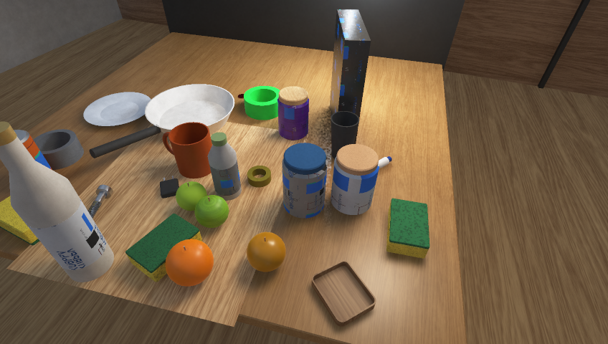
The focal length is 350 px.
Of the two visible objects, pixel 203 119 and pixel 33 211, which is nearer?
pixel 33 211

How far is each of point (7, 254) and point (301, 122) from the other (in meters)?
0.661

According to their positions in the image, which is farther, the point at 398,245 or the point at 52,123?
the point at 52,123

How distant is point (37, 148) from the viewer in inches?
29.38

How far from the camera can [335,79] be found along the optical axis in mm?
900

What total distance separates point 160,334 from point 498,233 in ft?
4.765

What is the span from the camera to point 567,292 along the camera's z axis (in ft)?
4.434

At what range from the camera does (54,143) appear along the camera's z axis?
0.864 meters

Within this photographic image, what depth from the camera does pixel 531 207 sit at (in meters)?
1.682

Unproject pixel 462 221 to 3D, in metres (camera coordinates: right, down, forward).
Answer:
(0.740, 0.232, 1.609)

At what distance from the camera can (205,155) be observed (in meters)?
0.778

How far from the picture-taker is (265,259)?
0.586 m

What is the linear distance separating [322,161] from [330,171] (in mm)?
189

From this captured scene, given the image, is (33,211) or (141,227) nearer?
(33,211)

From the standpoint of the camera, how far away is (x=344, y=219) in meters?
0.721

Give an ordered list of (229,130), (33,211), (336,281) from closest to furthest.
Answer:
1. (33,211)
2. (336,281)
3. (229,130)

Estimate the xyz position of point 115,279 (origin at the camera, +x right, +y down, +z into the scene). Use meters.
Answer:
(-0.332, 0.191, 0.610)

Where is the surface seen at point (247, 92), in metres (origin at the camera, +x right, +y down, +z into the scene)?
(-0.166, -0.231, 1.005)

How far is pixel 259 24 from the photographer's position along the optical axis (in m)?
1.347

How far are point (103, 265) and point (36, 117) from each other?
83.89 inches

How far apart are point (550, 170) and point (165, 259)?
6.737 feet

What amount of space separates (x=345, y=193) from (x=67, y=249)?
0.482 meters

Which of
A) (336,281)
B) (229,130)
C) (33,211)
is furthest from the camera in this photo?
(229,130)
